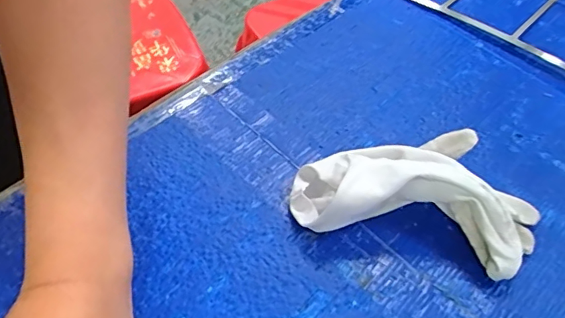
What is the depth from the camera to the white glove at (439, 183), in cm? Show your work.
Opposite edges: (294, 178), (534, 243)
Real size parallel to the image plane ≈ 15.7 cm
Size in the image = √((534 − 294)² + (243 − 178)²) = 249 px
Focal length ≈ 500 px
Depth = focal length × real size ÷ size in the image = 500 × 15.7 ÷ 249 = 31.5 cm
